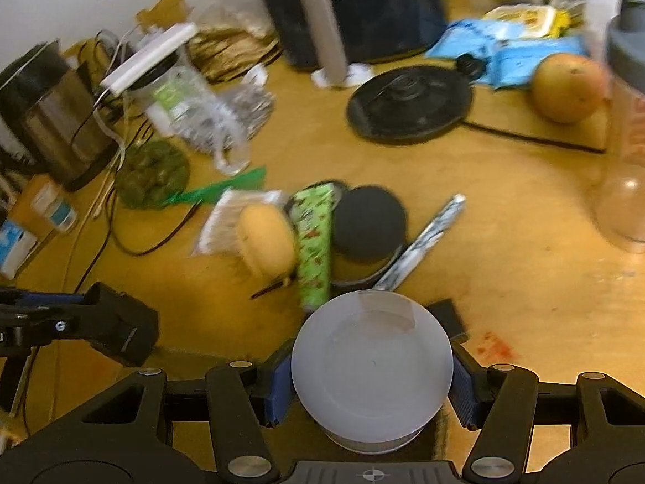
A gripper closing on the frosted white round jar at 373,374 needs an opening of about 47 mm.
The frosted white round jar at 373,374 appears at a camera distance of 117 mm.
